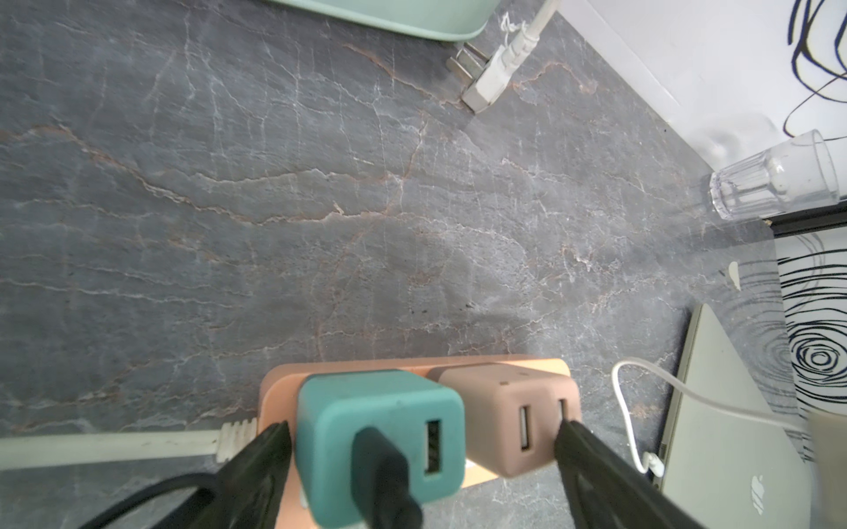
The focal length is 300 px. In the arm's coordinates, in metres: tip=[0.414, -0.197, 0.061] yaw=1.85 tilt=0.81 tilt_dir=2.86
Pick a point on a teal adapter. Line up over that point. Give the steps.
Teal adapter: at (339, 412)
Where the gripper would land: (420, 434)
Offset right in the image ≈ -0.030 m
Offset up in the image ≈ 0.013 m
Image right, in the arm's axes = (cos(yaw), sin(yaw)) = (cos(1.85), sin(1.85)) = (-0.276, 0.961)
Image up, in the arm's axes = (-sin(yaw), cos(yaw)) = (-0.961, -0.276)
Move = offset right · image right + offset up · image up = -0.030 · (-0.276, 0.961) + 0.013 · (-0.961, -0.276) = (-0.004, -0.032) m
Target = tip + move = (0.414, -0.197) + (-0.004, -0.032) = (0.410, -0.229) m
Length of the move = √((-0.004)² + (-0.032)²) = 0.032 m
Already lined up (within 0.02 m)? 0.032 ≥ 0.02, so no
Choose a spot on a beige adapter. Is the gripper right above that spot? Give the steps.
Beige adapter: at (499, 412)
Where the gripper would land: (420, 434)
Offset right in the image ≈ 0.018 m
Offset up in the image ≈ 0.008 m
Image right, in the arm's axes = (cos(yaw), sin(yaw)) = (cos(1.85), sin(1.85)) = (-0.276, 0.961)
Image up, in the arm's axes = (-sin(yaw), cos(yaw)) = (-0.961, -0.276)
Move = offset right · image right + offset up · image up = 0.018 · (-0.276, 0.961) + 0.008 · (-0.961, -0.276) = (-0.013, 0.015) m
Target = tip + move = (0.414, -0.197) + (-0.013, 0.015) = (0.401, -0.182) m
Length of the move = √((-0.013)² + 0.015²) = 0.01985 m
Lined up (within 0.02 m)? 0.01985 < 0.02, so yes
